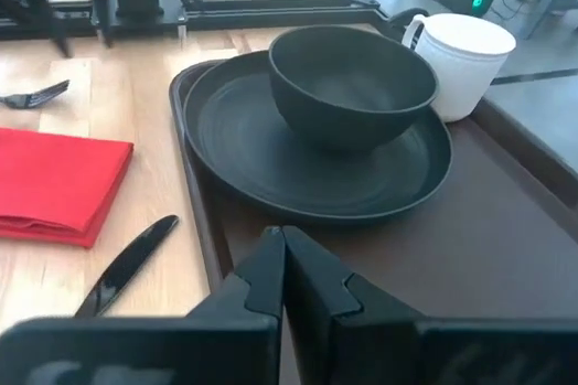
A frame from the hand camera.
Query: Determine whether the black bowl is narrower than 10 inches.
Options: No | Yes
Result: Yes
Query: Along the viewing direction, how far away is the round black plate?
Options: 7.9 inches | 14.0 inches
Result: 14.0 inches
Query: Camera distance of the black bowl?
Options: 7.7 inches | 4.1 inches | 14.6 inches
Result: 14.6 inches
